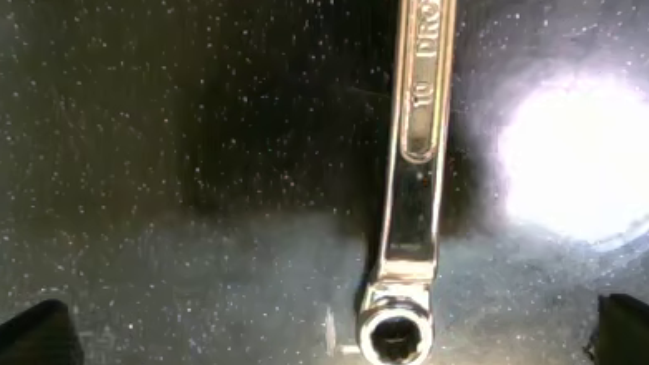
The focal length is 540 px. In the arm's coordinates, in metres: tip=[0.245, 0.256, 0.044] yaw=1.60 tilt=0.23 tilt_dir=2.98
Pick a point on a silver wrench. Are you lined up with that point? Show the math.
Silver wrench: pixel (394, 321)
Where the gripper would land: (326, 249)
Offset right in the image ≈ 0.016 m
Offset up in the image ≈ -0.015 m
Image right, in the arm's axes = (cos(yaw), sin(yaw)) = (cos(1.60), sin(1.60)) = (-0.029, 1.000)
Image up, in the arm's axes = (-sin(yaw), cos(yaw)) = (-1.000, -0.029)
Move = offset right · image right + offset up · image up = 0.016 · (-0.029, 1.000) + (-0.015) · (-1.000, -0.029) = (0.015, 0.016) m
Target = tip + move = (0.245, 0.256) + (0.015, 0.016) = (0.260, 0.272) m
Length of the move = √(0.015² + 0.016²) = 0.022 m
Lined up (within 0.02 m)? 0.022 ≥ 0.02, so no
